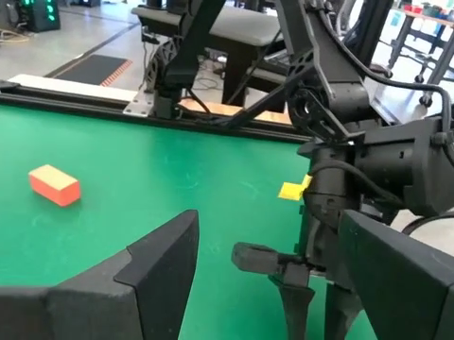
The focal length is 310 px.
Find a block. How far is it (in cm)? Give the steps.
Location: (54, 184)
Opposite edges: (30, 172), (79, 198)
Size in the image = sqrt((79 - 30)^2 + (198 - 172)^2) = 55 px
True size ≈ 7.2 cm
Distance = focal length * true size / size in the image = 310 * 7.2 / 55 = 40.6 cm
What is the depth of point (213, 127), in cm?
66.3
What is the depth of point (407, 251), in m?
0.072
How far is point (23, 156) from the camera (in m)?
0.495
